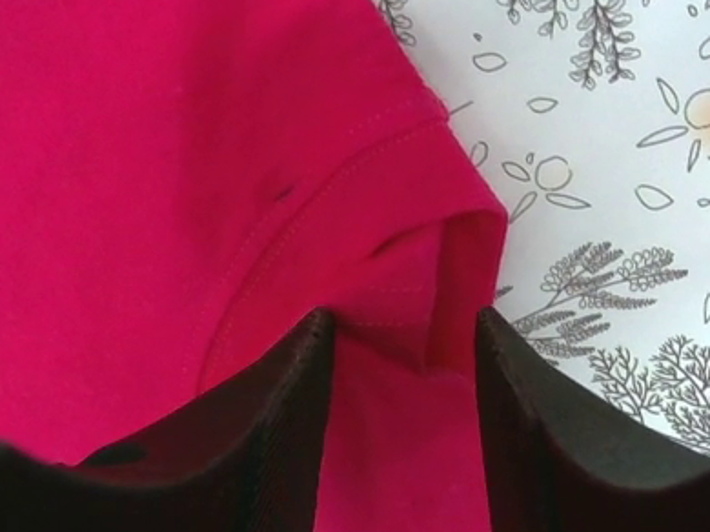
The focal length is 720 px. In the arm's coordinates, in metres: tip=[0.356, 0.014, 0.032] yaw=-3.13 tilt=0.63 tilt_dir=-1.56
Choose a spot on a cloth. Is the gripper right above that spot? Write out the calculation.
Cloth: at (135, 133)
Going straight down, the gripper lands at: (402, 308)
Gap right in the picture: about -0.058 m
Gap up in the picture: about 0.038 m
Picture right, in the arm's axes = (cos(yaw), sin(yaw)) = (cos(-3.13), sin(-3.13)) = (-1.000, -0.012)
Picture up, in the arm's axes = (-sin(yaw), cos(yaw)) = (0.012, -1.000)
Move = gap right * picture right + gap up * picture up = -0.058 * (-1.000, -0.012) + 0.038 * (0.012, -1.000) = (0.058, -0.037) m
New position = tip + move = (0.356, 0.014) + (0.058, -0.037) = (0.414, -0.023) m
Length of the move = sqrt(0.058^2 + (-0.037)^2) = 0.069 m
Lined up (within 0.02 m)? 0.069 >= 0.02, so no
